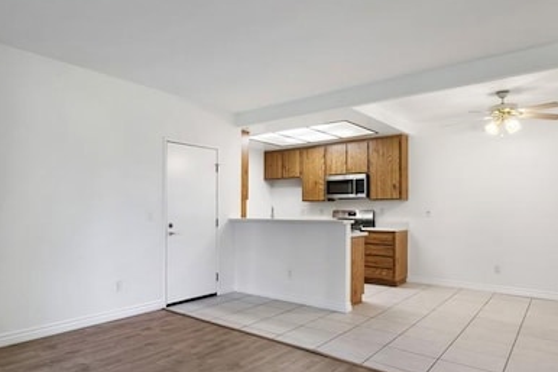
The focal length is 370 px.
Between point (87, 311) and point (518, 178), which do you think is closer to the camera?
point (87, 311)

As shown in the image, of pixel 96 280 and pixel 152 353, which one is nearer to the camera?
pixel 152 353

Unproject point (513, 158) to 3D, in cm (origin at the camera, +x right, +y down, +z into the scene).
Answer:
(325, -36, 605)

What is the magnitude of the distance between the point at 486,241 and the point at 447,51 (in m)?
3.58

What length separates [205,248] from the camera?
4.99 meters

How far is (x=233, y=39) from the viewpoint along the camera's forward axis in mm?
3177

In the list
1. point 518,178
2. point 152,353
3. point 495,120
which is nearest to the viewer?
point 152,353

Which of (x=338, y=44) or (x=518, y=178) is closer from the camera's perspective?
(x=338, y=44)

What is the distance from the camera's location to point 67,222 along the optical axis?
3358 millimetres

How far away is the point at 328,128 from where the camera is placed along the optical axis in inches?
233

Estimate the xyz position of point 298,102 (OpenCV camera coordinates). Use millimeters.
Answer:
(198, -1054, 4961)

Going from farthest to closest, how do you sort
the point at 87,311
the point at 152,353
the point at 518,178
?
1. the point at 518,178
2. the point at 87,311
3. the point at 152,353

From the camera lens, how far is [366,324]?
4.03 meters

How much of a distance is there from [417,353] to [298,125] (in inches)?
130

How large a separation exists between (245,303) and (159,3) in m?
3.57

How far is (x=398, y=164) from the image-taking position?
263 inches

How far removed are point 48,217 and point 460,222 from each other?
19.3ft

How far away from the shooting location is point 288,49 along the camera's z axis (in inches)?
135

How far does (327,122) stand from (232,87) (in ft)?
5.24

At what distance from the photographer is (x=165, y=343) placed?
316cm

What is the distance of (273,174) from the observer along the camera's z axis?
26.3 ft

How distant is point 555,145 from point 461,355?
12.4ft

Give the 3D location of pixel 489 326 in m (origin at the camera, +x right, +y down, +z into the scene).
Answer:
(2.12, 1.47, 4.23)
